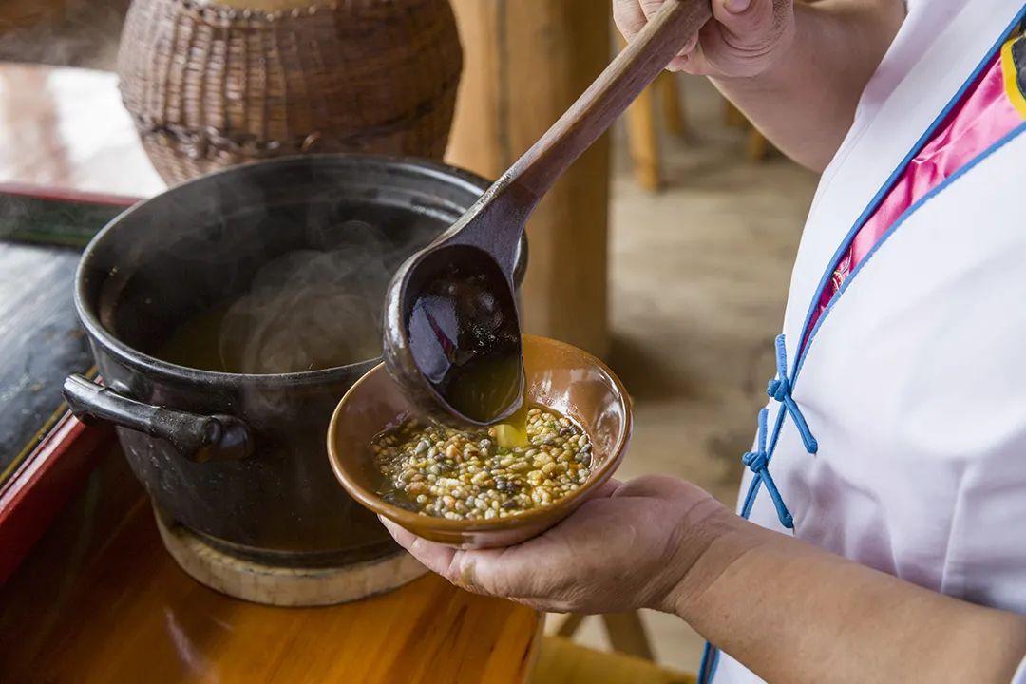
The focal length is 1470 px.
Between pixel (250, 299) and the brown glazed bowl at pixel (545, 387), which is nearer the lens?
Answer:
The brown glazed bowl at pixel (545, 387)
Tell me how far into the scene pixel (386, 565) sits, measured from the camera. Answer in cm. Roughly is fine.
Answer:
81 centimeters
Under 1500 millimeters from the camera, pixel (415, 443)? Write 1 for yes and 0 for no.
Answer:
1
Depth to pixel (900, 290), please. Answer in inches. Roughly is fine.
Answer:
26 inches
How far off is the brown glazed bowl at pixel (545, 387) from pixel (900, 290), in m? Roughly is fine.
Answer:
0.19 meters
